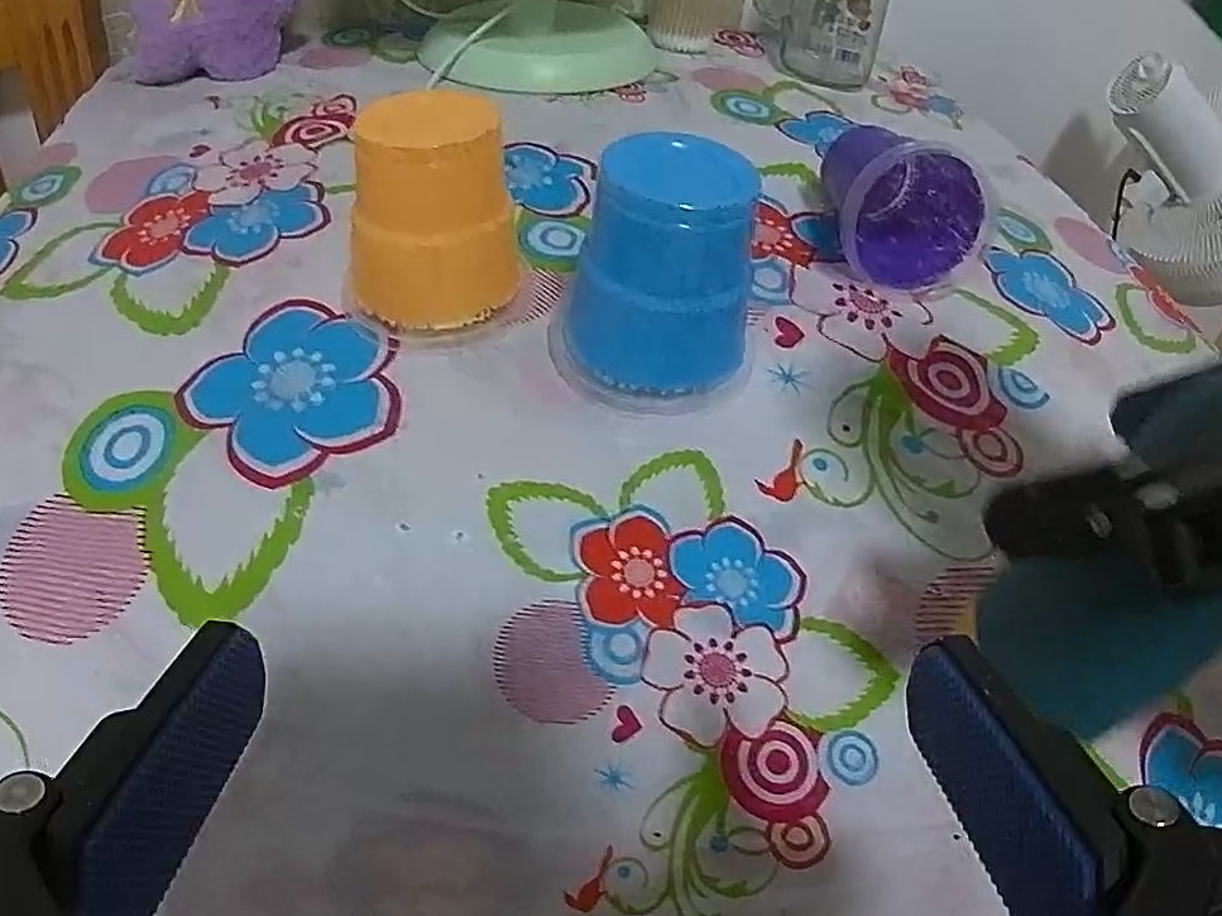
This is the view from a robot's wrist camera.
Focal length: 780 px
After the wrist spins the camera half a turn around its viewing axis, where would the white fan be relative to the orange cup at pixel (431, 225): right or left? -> Left.
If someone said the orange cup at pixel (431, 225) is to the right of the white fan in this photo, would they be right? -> No.
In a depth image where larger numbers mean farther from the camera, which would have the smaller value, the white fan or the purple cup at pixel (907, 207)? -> The purple cup.
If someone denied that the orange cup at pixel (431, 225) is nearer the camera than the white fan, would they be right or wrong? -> Wrong.
